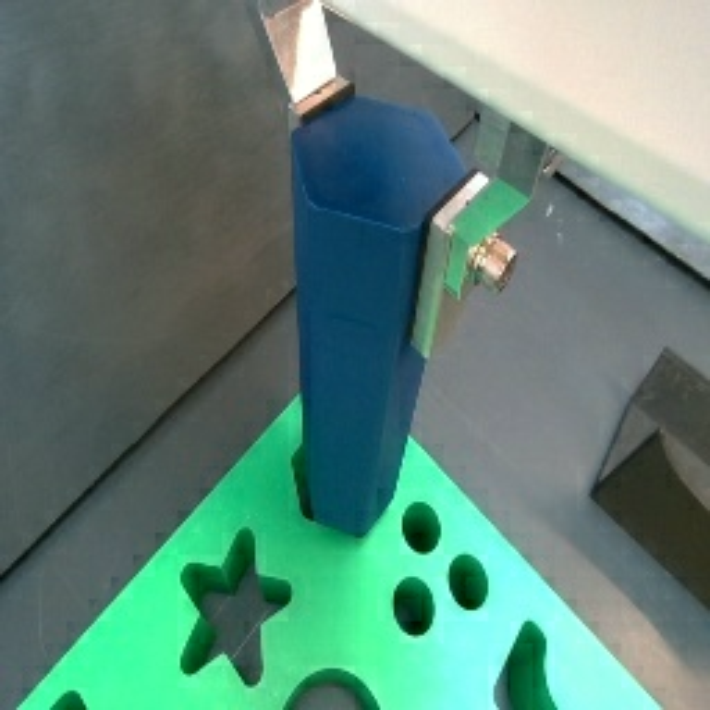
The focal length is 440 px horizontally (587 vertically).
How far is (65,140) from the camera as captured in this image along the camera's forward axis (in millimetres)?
257

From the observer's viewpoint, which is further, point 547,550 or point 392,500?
point 547,550

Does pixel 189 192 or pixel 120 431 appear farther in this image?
pixel 189 192

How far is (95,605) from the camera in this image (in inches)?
10.02

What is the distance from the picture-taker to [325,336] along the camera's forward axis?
137 millimetres

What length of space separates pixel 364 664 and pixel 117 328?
21.5 centimetres

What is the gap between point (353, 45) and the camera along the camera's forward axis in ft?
1.286

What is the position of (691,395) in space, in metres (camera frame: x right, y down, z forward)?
(0.260, 0.021, 0.324)

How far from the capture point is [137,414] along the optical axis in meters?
0.291

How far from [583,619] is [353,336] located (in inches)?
9.52

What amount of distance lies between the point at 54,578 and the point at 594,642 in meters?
0.307

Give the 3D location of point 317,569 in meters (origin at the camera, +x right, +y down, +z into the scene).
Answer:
(-0.015, 0.083, 0.226)

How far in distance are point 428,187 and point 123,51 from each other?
251 mm

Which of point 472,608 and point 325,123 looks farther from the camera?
point 472,608

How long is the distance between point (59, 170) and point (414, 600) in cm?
28.0

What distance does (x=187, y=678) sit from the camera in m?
0.200

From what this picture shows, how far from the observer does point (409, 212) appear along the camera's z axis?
112 mm

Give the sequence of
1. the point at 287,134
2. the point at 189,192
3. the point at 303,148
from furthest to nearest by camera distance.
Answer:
the point at 287,134 → the point at 189,192 → the point at 303,148

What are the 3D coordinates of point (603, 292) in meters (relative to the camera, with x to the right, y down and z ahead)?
(0.238, -0.046, 0.399)

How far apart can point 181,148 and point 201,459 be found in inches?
6.38

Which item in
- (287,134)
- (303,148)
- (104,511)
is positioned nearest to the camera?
(303,148)

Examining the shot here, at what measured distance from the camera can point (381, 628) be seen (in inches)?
8.53

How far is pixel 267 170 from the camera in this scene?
34.4 centimetres
